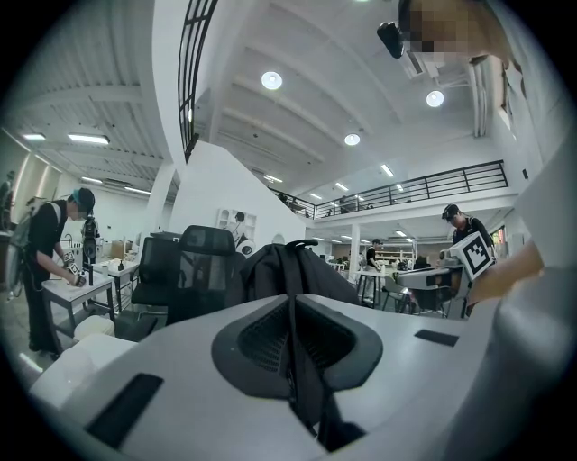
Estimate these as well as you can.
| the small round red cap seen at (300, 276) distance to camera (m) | not found |
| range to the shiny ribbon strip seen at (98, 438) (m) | no shiny ribbon strip visible |
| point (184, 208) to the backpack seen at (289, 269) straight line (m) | 3.50 |
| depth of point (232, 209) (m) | 3.29 |
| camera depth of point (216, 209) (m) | 3.07 |
